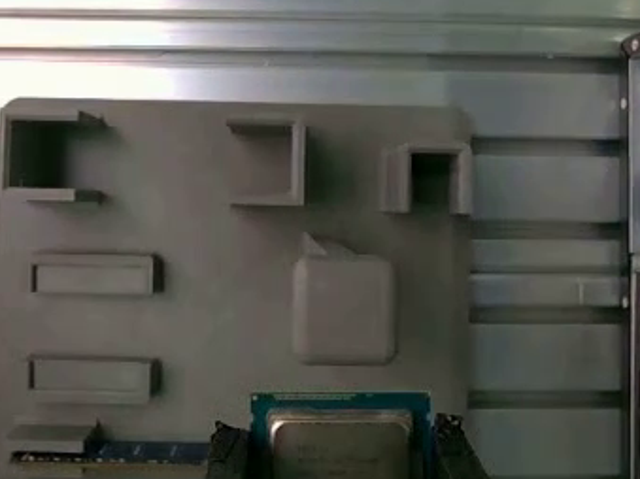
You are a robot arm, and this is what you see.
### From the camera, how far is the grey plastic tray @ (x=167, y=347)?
34.6 cm

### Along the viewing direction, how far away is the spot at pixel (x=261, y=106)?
34.6 cm

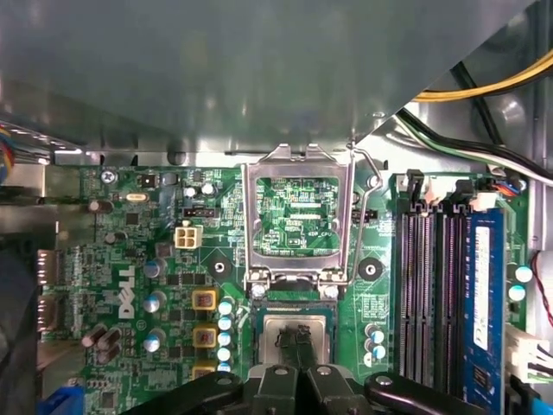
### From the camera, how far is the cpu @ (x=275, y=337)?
16.4 cm

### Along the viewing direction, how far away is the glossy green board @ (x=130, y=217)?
17.0 cm

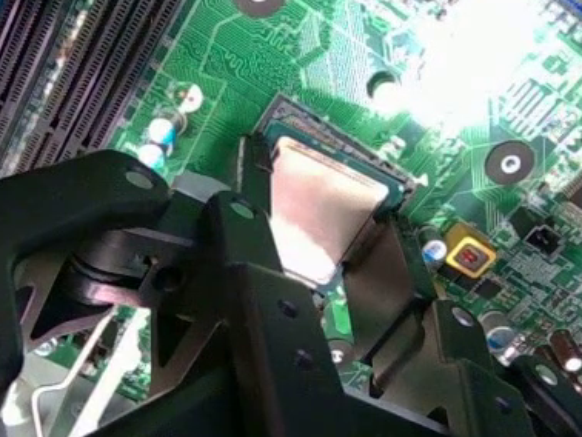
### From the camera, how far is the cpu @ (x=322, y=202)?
15.2 cm

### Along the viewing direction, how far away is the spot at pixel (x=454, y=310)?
12.4 cm

